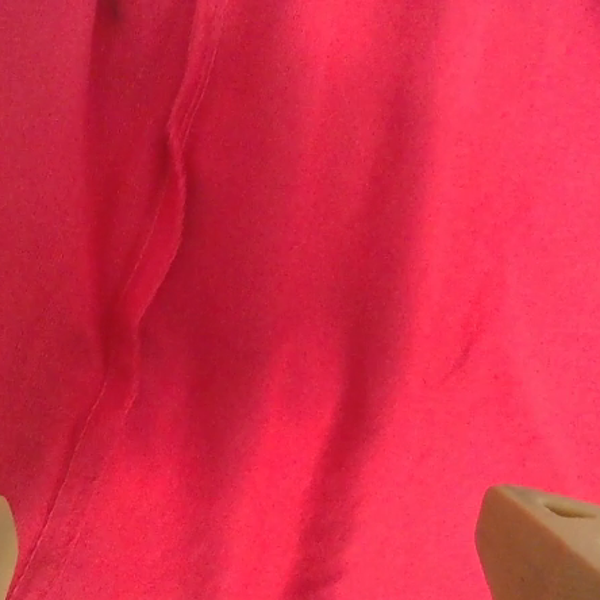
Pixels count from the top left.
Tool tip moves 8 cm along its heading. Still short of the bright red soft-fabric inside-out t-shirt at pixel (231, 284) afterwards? no
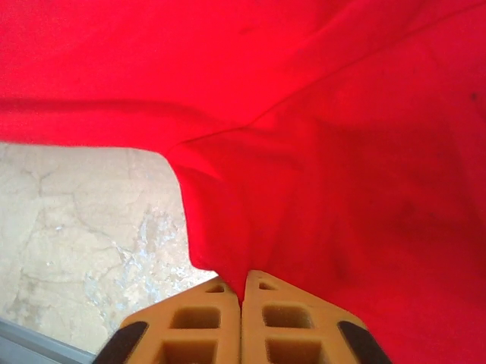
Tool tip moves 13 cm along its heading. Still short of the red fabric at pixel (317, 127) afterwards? no
